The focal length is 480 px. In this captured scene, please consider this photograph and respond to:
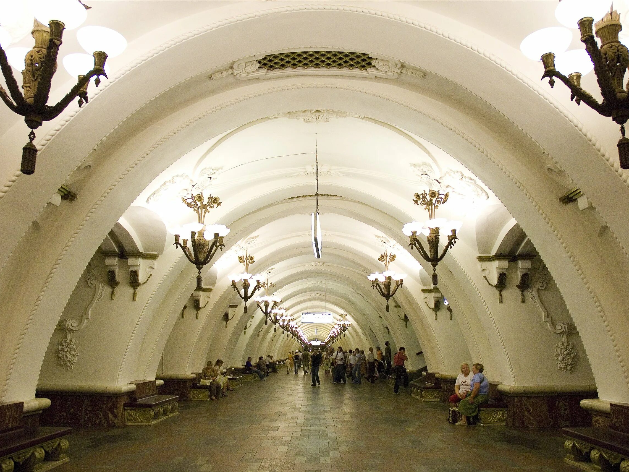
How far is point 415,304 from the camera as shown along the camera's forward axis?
43.1 feet

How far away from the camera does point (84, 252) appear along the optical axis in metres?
5.44

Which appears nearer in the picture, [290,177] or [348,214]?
[290,177]

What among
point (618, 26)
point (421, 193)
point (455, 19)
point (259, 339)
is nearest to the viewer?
point (618, 26)

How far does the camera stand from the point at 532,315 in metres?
7.90

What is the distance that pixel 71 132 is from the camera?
392 cm

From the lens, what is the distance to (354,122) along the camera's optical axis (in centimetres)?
656

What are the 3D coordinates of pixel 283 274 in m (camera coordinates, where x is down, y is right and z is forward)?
(1.49, -1.19, 18.52)

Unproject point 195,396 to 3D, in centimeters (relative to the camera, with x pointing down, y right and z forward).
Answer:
(405, -300, 1202)

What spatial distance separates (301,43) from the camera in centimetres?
409

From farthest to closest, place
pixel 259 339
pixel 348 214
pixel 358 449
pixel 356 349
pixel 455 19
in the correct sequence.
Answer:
pixel 259 339 → pixel 356 349 → pixel 348 214 → pixel 358 449 → pixel 455 19

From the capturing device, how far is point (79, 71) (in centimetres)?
285

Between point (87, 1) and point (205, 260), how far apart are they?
3.61 meters

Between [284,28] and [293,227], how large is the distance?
932 centimetres

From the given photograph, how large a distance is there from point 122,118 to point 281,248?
9.96m

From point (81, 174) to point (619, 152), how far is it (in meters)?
4.64

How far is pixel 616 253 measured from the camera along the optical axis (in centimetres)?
508

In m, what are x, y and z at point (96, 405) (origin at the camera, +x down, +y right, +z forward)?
(2.68, -3.45, 7.53)

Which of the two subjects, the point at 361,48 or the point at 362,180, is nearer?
the point at 361,48

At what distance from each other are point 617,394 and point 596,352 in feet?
1.53

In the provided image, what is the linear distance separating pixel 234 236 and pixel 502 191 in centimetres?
569

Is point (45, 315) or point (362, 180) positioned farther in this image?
point (362, 180)

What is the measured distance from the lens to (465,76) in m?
4.13
